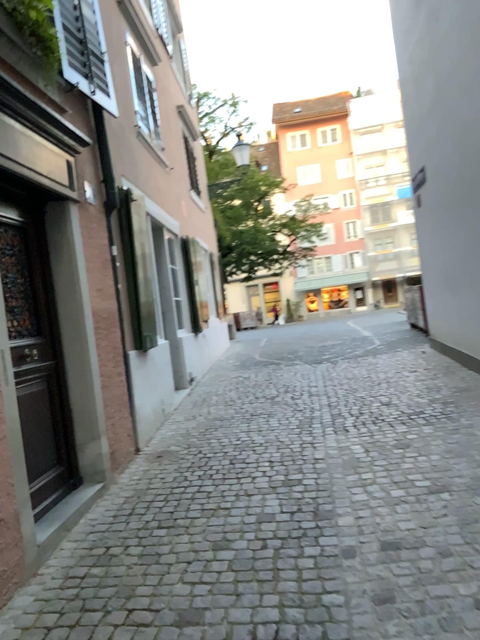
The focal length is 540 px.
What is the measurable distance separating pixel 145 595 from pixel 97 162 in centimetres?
332

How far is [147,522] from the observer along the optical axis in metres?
3.17

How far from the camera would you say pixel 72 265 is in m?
3.86

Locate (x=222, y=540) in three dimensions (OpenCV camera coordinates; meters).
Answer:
(-0.09, 1.19, 2.84)

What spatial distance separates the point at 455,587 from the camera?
7.13 feet

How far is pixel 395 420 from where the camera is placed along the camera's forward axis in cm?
450

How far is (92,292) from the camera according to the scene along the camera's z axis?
4.05 meters

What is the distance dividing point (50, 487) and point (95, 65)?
3.41m

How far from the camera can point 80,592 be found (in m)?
2.49

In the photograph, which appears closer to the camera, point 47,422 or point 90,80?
point 47,422

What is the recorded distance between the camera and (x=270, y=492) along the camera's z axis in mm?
3396

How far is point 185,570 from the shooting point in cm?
258

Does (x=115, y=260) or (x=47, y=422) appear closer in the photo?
(x=47, y=422)

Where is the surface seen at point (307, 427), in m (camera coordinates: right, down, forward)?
(0.60, 1.00, 4.70)

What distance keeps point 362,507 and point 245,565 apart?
32.2 inches

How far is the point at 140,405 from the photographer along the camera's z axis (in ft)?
16.0

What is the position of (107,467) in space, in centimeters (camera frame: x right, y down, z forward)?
(-97, 114, 397)

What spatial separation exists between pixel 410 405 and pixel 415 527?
225 cm

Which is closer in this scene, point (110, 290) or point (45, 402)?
point (45, 402)

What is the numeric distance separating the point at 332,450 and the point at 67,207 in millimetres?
2625

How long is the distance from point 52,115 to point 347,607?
10.4ft
